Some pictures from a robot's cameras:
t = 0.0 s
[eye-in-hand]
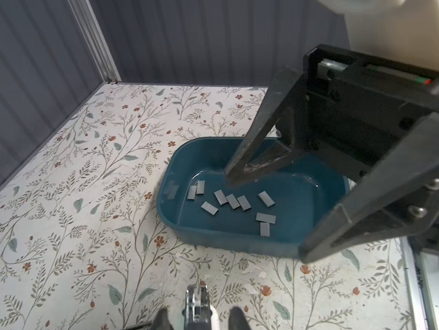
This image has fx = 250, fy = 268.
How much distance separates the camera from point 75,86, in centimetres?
Around 68.5 cm.
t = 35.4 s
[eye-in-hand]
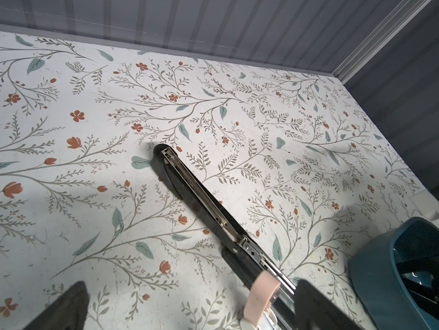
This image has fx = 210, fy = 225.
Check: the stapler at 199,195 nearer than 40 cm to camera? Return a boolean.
True
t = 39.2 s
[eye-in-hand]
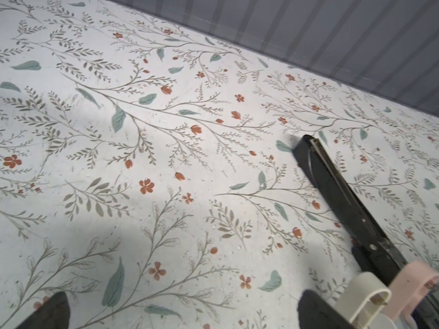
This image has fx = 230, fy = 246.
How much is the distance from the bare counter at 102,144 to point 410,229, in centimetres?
Around 40.8 cm.
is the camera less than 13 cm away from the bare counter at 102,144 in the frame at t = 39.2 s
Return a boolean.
False
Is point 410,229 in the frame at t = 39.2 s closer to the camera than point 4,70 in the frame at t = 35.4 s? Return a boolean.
False
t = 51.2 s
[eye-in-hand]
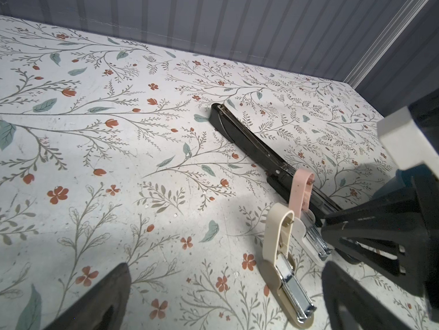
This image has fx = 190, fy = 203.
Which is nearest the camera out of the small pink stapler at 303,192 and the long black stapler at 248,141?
The small pink stapler.
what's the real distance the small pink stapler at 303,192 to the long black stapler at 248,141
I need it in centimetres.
Around 10.9 cm.
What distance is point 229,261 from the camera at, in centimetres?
Around 20.2 cm.
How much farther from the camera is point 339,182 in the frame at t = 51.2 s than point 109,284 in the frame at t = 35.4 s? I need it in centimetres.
16.2 cm.
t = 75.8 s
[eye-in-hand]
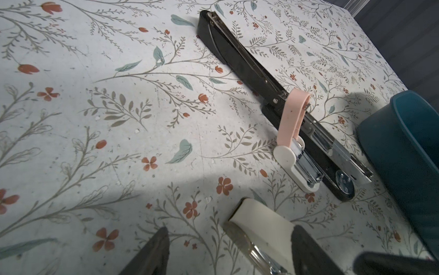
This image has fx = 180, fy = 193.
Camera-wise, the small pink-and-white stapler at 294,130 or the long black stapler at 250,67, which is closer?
The small pink-and-white stapler.
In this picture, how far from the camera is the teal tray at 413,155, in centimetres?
Around 20.9 cm.
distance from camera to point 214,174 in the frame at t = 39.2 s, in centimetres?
Around 27.7 cm.
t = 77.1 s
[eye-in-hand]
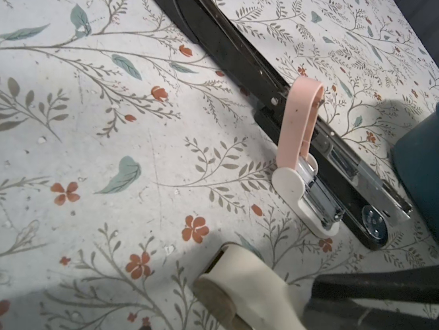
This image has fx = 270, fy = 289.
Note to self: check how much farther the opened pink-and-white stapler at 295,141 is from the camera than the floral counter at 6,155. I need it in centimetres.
Around 3.0 cm.
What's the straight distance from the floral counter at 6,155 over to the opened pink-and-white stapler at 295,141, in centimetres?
Around 15.4 cm.
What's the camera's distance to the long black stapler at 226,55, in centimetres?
Around 22.1 cm.
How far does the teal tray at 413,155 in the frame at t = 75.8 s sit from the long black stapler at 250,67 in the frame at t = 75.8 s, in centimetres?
Around 23.2 cm.
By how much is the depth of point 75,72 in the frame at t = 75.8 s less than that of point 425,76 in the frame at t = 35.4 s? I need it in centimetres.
44.8 cm.
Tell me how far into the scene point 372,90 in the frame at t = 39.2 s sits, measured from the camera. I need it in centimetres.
Around 59.9 cm.
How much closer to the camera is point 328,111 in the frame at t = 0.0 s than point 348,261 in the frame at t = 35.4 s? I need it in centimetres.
15.8 cm.
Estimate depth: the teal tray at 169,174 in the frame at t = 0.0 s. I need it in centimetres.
Around 36.6 cm.
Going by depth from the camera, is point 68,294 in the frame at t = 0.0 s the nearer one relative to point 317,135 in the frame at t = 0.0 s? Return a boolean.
False
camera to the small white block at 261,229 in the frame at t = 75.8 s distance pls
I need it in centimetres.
Around 12.4 cm.
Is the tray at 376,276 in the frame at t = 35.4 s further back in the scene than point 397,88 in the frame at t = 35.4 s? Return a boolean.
False
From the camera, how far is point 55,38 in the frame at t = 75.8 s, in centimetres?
Around 17.0 cm.
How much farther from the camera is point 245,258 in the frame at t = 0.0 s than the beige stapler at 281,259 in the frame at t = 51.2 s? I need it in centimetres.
13.7 cm.
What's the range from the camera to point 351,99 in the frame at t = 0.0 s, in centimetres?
Around 14.5 cm.
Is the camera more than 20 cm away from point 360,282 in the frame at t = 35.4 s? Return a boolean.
True
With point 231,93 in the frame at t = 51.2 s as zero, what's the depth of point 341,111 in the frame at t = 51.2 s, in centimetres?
Around 13.0 cm.
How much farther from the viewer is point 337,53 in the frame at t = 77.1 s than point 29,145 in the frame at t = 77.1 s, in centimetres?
Around 21.1 cm.
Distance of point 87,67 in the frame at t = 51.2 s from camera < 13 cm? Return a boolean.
False
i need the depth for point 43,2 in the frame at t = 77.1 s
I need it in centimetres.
Around 19.3 cm.
